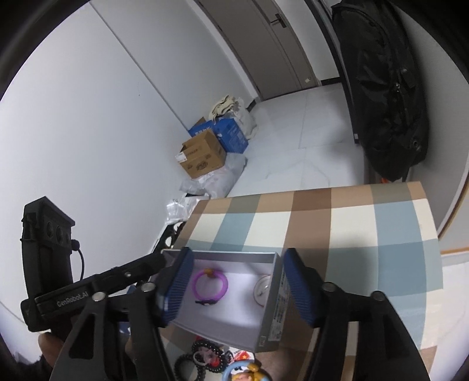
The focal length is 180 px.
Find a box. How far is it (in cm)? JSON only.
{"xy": [201, 155], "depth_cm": 108.3}
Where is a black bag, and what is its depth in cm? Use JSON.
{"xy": [385, 139], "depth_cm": 27.0}
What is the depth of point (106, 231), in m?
0.782
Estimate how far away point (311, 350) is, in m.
0.126
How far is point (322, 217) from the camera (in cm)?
23.0
